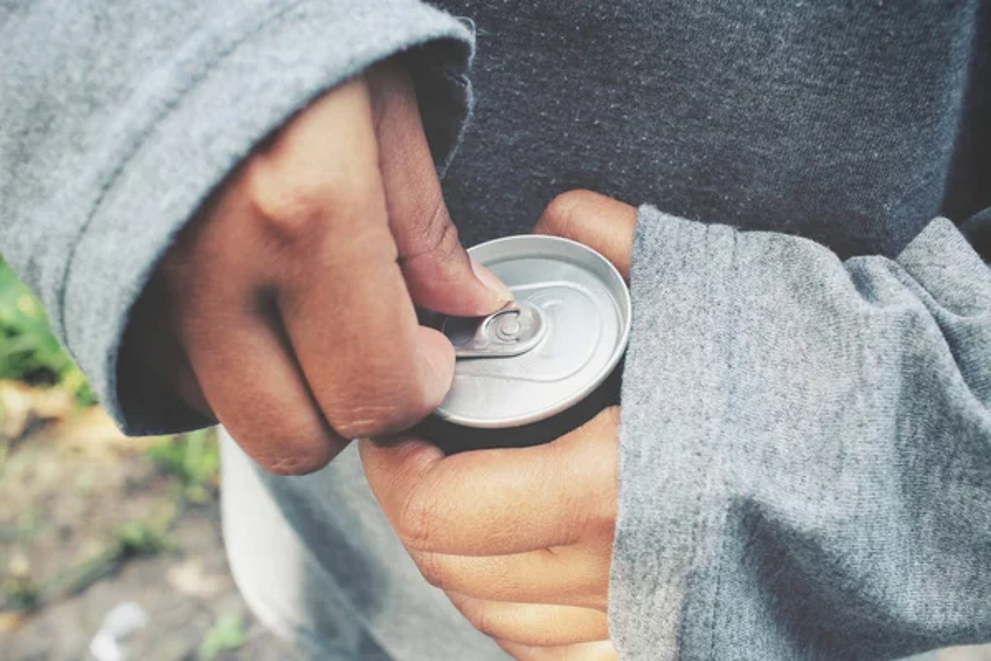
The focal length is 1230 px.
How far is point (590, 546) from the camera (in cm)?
29.2
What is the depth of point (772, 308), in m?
0.293
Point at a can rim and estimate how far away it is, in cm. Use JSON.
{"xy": [598, 375], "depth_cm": 29.7}
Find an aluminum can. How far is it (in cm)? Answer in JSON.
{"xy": [534, 347], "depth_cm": 31.4}
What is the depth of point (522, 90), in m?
0.332
